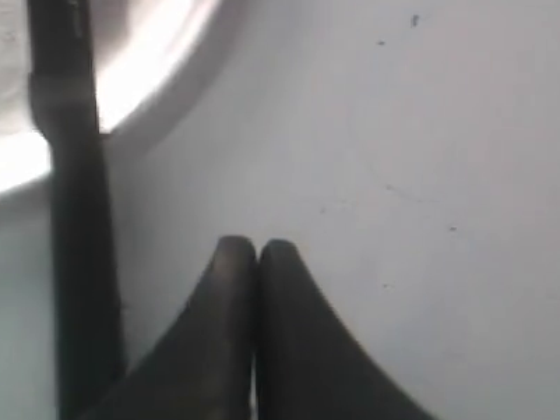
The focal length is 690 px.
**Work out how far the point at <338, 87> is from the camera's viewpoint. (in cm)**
24.8 centimetres

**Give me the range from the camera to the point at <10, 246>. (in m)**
0.234 metres

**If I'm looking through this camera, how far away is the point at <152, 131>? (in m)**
0.240 metres

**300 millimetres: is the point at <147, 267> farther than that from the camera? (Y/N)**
N

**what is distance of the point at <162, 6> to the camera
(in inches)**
9.3 inches

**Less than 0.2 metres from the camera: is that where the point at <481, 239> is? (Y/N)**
N

